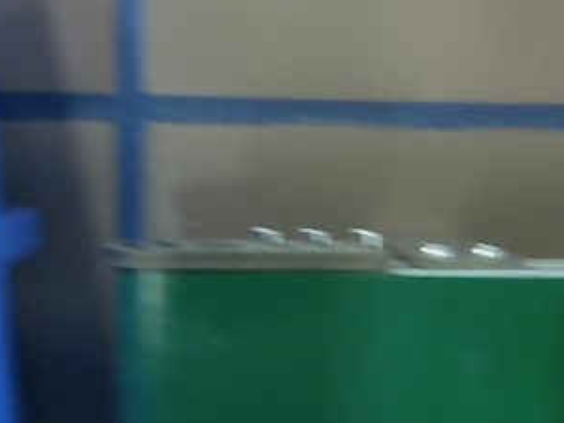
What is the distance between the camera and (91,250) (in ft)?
1.009

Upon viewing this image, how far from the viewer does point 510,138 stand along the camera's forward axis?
31.5 centimetres

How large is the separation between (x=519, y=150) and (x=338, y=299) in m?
0.109

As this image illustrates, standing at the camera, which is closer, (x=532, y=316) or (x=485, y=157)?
(x=532, y=316)

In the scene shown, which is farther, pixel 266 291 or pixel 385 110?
pixel 385 110

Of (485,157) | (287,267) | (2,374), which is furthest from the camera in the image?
(485,157)

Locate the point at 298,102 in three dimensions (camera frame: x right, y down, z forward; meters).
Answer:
(0.006, -0.038, 0.308)

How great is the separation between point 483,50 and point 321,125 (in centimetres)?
6.2

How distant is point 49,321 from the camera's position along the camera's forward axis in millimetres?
308

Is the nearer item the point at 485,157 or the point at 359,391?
the point at 359,391

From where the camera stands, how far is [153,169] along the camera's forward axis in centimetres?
30.7

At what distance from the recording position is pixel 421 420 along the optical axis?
0.249 meters

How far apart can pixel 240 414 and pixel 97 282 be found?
8.9 cm

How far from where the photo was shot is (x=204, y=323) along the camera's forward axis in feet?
0.793

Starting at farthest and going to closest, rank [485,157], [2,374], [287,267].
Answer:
[485,157] → [2,374] → [287,267]

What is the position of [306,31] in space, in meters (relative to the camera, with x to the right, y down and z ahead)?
(0.008, -0.063, 0.306)

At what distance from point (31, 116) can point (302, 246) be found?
4.59 inches

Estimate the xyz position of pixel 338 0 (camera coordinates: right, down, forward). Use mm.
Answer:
(20, -73, 306)

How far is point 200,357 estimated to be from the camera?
243 mm

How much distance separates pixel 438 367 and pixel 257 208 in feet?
0.305

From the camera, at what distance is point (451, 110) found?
12.30 inches

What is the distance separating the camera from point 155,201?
0.308 meters
